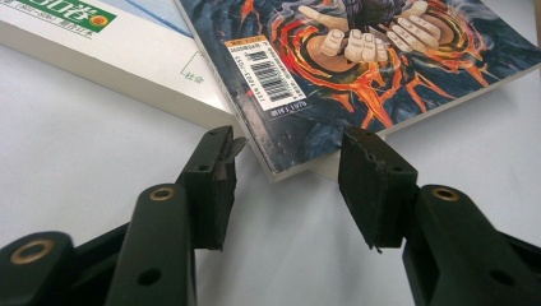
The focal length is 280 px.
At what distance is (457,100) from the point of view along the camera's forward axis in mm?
130

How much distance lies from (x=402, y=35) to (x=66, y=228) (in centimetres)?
17.5

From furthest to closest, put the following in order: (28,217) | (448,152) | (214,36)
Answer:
(448,152) > (214,36) > (28,217)

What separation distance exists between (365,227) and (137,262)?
6.1cm

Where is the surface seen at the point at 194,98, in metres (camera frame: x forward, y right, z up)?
(0.115, -0.032, 0.023)

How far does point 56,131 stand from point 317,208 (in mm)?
115

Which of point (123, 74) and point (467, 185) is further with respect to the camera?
point (467, 185)

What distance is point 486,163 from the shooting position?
149 millimetres

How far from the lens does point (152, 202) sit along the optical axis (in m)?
0.065

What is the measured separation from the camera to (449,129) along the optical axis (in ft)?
0.514

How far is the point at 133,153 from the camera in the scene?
4.59 inches

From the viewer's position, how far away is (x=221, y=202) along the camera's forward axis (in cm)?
7.6

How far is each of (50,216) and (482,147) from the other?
0.210 metres

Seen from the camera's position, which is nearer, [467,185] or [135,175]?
[135,175]

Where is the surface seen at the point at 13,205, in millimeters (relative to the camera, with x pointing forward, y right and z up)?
(100, -93, -19)

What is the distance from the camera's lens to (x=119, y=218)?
4.09 inches

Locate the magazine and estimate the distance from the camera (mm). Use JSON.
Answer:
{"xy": [357, 58], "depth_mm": 132}

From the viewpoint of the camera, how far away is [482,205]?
13.6 centimetres
